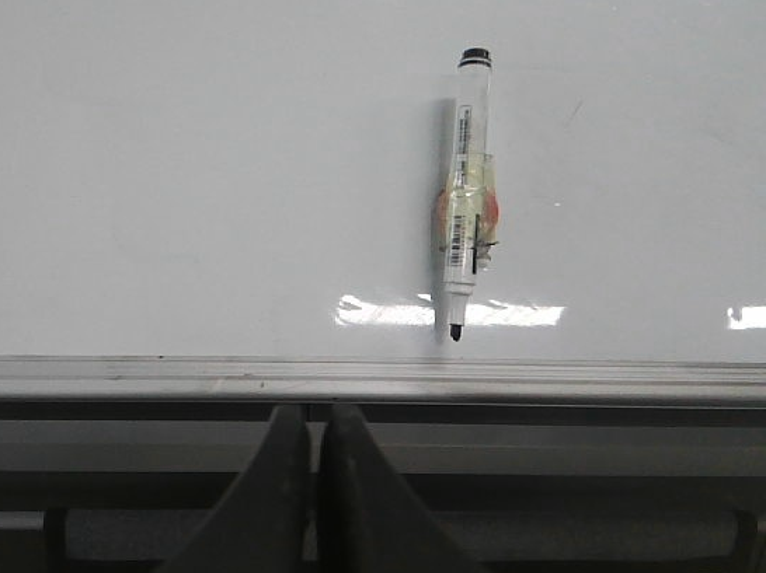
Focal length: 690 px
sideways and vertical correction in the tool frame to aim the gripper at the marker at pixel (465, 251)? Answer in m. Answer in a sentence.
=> Aligning the claw with the marker at pixel (465, 251) in the gripper frame takes 0.069 metres to the right and 0.034 metres down.
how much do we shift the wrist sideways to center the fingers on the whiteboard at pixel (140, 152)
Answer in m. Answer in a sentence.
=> Measured left/right from the fingertips, the whiteboard sits 0.083 metres to the left.
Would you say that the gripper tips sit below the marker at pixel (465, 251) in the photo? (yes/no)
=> Yes.
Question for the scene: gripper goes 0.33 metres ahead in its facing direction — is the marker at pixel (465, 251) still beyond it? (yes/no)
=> no
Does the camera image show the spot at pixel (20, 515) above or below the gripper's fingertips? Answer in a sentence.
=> In the camera image, the spot at pixel (20, 515) is below the gripper's fingertips.
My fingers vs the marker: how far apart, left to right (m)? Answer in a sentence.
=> Laterally, the marker lies away from the gripper tips by 0.069 metres to the right.
